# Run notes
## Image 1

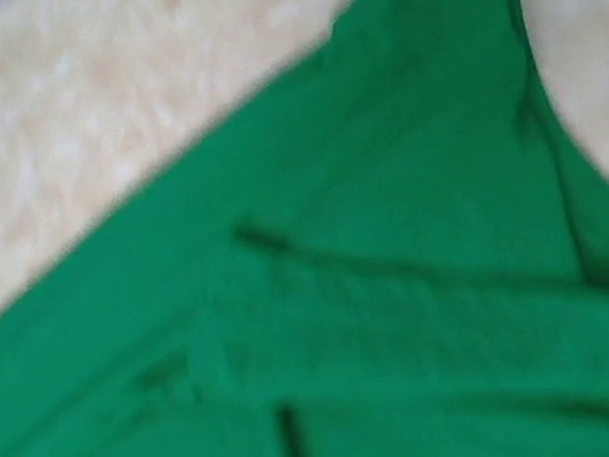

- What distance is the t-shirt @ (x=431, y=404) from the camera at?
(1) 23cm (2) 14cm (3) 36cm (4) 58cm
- 1
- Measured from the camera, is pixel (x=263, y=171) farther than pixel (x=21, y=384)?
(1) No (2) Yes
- 1
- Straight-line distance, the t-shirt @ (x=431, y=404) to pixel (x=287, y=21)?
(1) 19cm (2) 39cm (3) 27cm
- 1
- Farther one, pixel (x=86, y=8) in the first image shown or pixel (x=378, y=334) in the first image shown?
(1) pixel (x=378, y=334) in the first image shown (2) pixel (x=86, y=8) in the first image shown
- 2
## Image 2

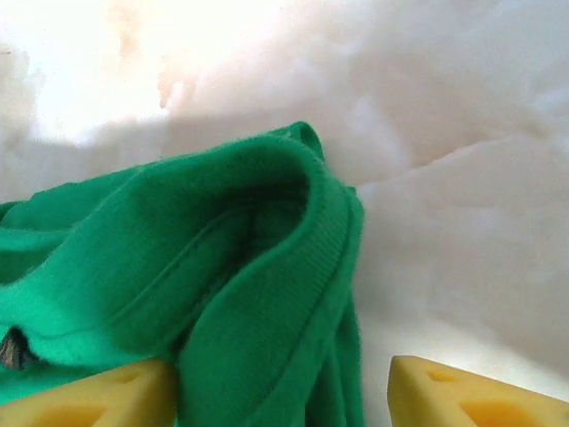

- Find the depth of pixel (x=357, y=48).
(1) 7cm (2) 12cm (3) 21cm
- 2
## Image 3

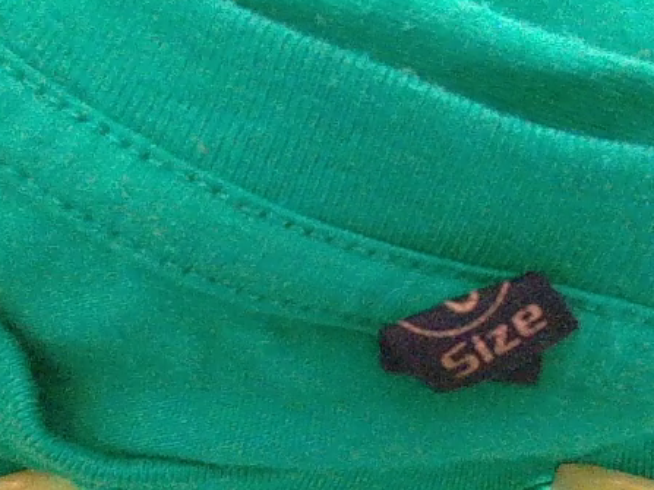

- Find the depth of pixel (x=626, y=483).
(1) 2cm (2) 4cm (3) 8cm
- 3
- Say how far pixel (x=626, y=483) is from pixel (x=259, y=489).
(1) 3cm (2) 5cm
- 2
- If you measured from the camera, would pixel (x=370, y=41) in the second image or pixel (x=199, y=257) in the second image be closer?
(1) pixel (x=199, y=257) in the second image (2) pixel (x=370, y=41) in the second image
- 1
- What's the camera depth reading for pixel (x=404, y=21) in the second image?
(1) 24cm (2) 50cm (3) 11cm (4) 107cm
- 3
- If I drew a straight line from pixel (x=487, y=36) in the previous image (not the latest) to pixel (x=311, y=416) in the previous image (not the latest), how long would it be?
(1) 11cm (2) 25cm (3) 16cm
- 1
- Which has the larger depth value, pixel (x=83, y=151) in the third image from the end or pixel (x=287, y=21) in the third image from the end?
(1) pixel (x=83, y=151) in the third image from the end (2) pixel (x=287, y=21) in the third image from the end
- 1
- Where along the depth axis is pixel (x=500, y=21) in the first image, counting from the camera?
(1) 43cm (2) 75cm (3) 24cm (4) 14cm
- 3
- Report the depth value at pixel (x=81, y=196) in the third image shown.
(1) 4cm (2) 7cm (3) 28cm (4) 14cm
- 2
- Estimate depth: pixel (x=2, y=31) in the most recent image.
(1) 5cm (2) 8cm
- 2
